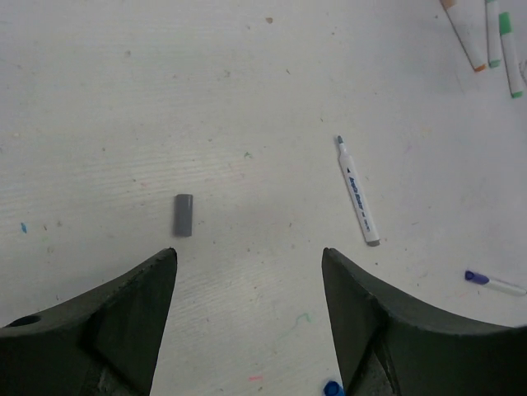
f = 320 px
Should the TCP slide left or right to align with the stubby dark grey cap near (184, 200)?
Left

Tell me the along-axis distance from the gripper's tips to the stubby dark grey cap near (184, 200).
7.3 centimetres

